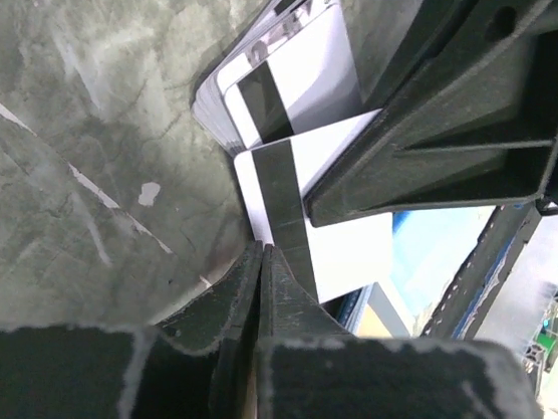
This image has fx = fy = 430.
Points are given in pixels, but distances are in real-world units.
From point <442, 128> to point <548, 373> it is 101.5 centimetres.
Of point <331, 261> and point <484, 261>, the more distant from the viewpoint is point <484, 261>.
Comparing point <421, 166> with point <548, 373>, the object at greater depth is point <548, 373>.
